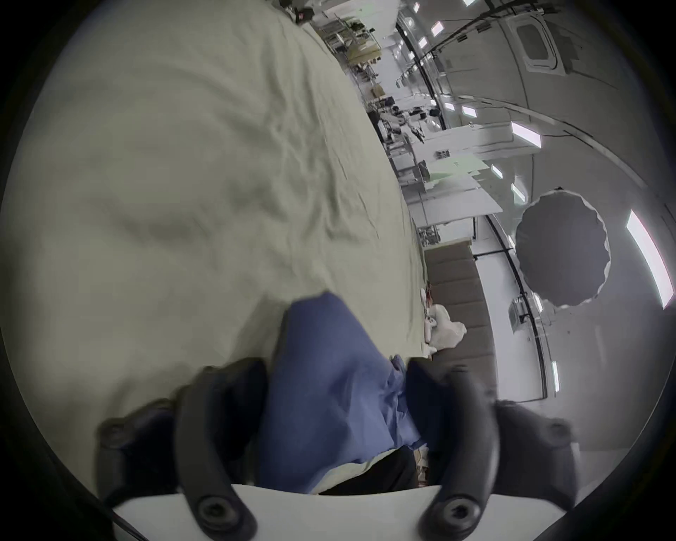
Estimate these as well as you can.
[INFO] point (303,178) depth estimate: 157mm
[INFO] point (393,150) camera distance: 3706mm
[INFO] point (248,148) camera distance: 104mm
[INFO] how much farther point (375,310) is than point (267,286): 151mm
[INFO] point (211,364) distance from lens: 67mm
